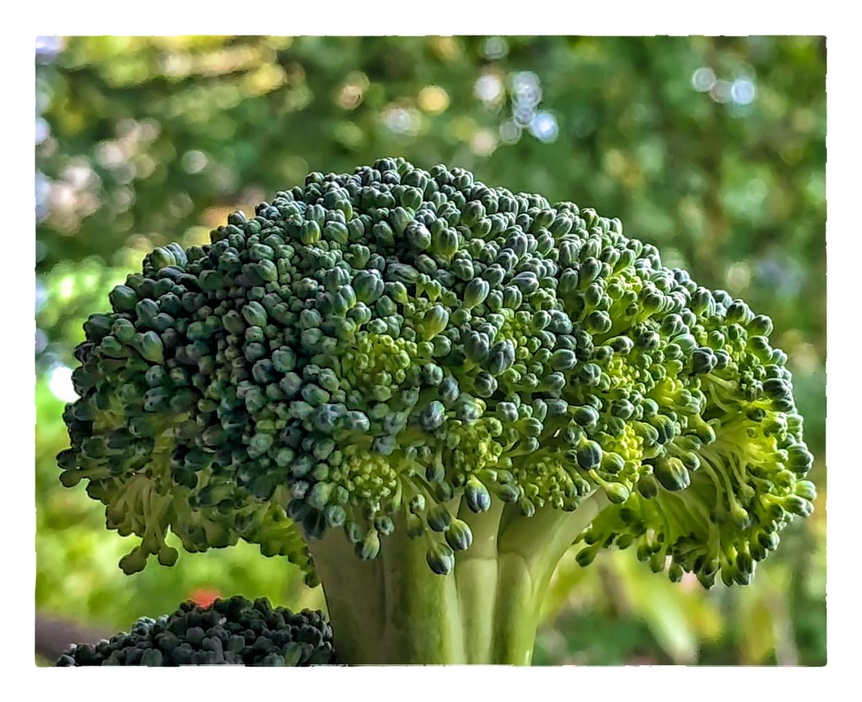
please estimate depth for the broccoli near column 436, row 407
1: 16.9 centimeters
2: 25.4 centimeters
1
